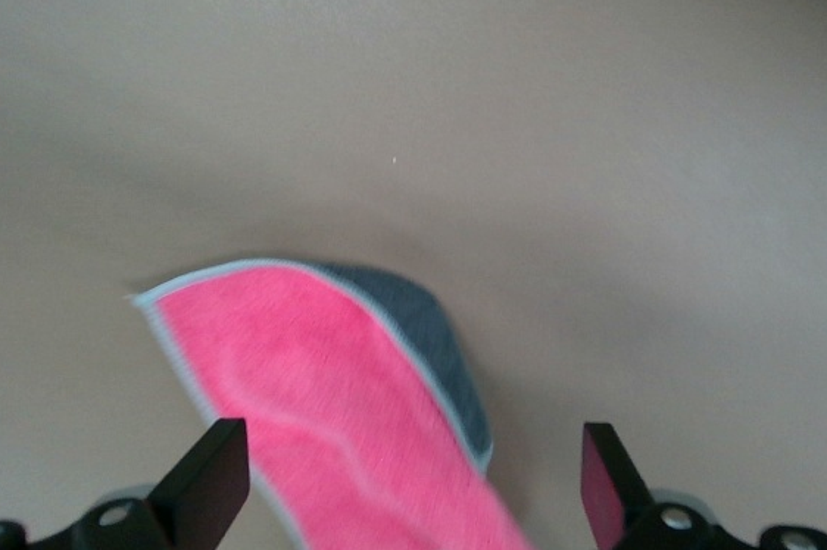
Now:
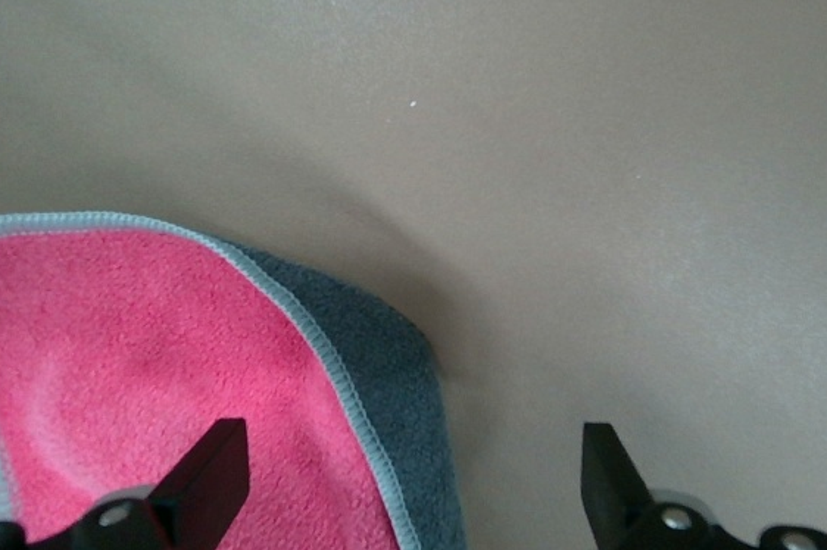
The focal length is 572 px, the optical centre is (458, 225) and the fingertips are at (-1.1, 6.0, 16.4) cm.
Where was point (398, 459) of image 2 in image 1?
[430, 363]
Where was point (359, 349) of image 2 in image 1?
[396, 305]
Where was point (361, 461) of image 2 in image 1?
[410, 368]
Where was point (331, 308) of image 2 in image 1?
[376, 286]
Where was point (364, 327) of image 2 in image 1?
[396, 292]
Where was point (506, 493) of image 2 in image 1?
[501, 371]
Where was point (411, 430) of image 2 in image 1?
[434, 345]
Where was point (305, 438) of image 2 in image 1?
[377, 363]
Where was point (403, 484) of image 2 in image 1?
[436, 375]
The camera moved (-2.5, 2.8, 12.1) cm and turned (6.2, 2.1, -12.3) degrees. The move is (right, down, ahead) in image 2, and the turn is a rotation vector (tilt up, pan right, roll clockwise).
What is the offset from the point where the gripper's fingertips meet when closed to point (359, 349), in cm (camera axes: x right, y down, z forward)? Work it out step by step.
In image 1: (396, 305)
Lens distortion: small, but the point shifts too little to triangulate reliably
Depth by eye ~ 16.4 cm
Right of the camera = (x - centre x) * depth / focal length = (359 - 458) * 16.4 / 572 = -2.8 cm
Down from the camera = (y - centre y) * depth / focal length = (349 - 225) * 16.4 / 572 = 3.6 cm
From the fingertips = (right, down, depth) - fingertips = (-2.8, 3.6, 16.4) - (-1.1, 6.0, 16.4) = (-1.7, -2.4, 0.0) cm
Between the fingers? no
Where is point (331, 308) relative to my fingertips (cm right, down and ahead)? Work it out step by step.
In image 1: (376, 286)
Lens distortion: small
Corrected for the turn = (376, 286) rotated by (-6.2, -2.1, 12.3) degrees = (335, 328)
Shift in y = 328 - 308 = 20 px
Pixels from centre = 328 - 225 = 103 px
Depth = (focal length * move down - pixels from centre * move ahead) / shift = (572 * 2.8 - 103 * 12.1) / 20 = (1601.6 - 1246.3) / 20 = 355.3 / 20 = 17.8 cm
Right of the camera = (x - centre x) * depth / focal length = (331 - 458) * 17.8 / 572 = -4.0 cm
Down from the camera = (y - centre y) * depth / focal length = (308 - 225) * 17.8 / 572 = 2.6 cm
From the fingertips = (right, down, depth) - fingertips = (-4.0, 2.6, 17.8) - (-1.1, 6.0, 16.4) = (-2.9, -3.4, 1.4) cm
Between the fingers? no
